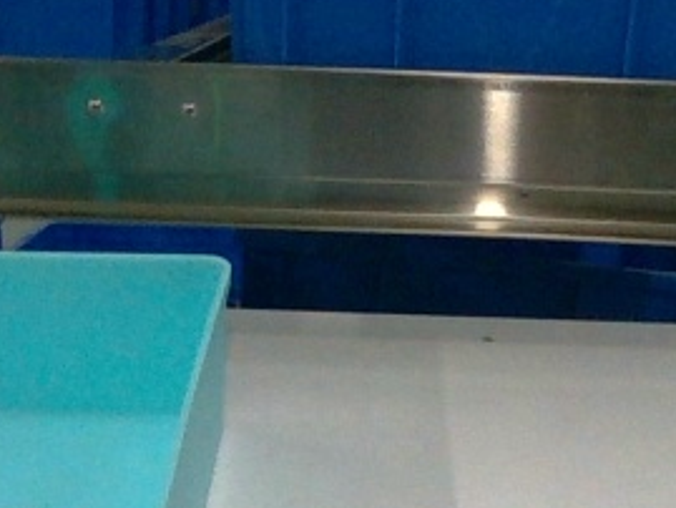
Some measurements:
Prompt: From the camera, how far is the surface at (x=634, y=496) in inches?
Response: About 20.5 inches

Prompt: Along the viewing direction, how far away is the surface at (x=3, y=11) in inches?
Response: About 30.2 inches

Prompt: How far is the surface at (x=569, y=471) from where the picture was taken in inches?
Response: About 21.2 inches

Prompt: Distance of the surface at (x=275, y=353) from camera < 10 inches?
Response: Nope

Prompt: Between the surface at (x=551, y=431) and the surface at (x=569, y=471), what's the distance in inches?
Response: About 1.4 inches

Prompt: From where the camera stands, is the surface at (x=551, y=431) or the surface at (x=91, y=28) closer?
Response: The surface at (x=551, y=431)

Prompt: how far the surface at (x=634, y=496) from the surface at (x=332, y=21)
Measure in inches.
Response: About 12.8 inches

